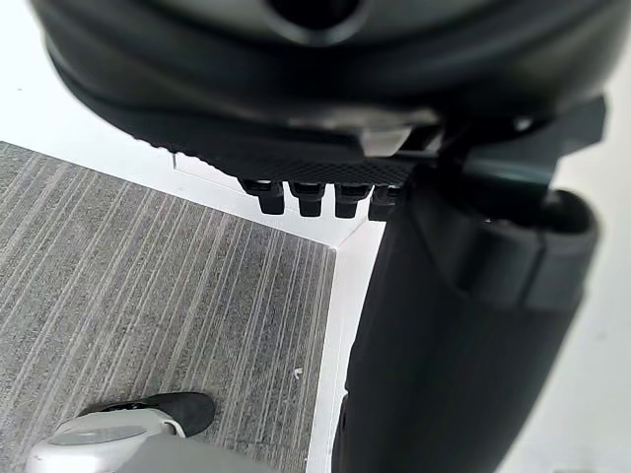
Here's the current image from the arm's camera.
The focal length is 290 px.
How far is the spot at [34, 41] to the spot at [297, 454]?
[A] 76.0cm
[B] 166.8cm
[A]
At what distance from the camera does the spot at [362, 175] appear?
[A] 7.2cm
[B] 3.3cm
[A]
Any idea how far the spot at [28, 303] is from the spot at [218, 287]?
[A] 18.2cm
[B] 29.6cm
[C] 48.3cm
[D] 78.8cm
[B]
Between the spot at [103, 191] and the spot at [362, 175], how far is it?
[A] 147.6cm
[B] 662.9cm
[C] 69.7cm
[D] 312.8cm
[C]
Estimate the camera's range to the spot at [30, 202].
[A] 86.1cm
[B] 53.4cm
[B]
Quick one: depth of the spot at [28, 303]?
[A] 47.9cm
[B] 84.3cm
[A]
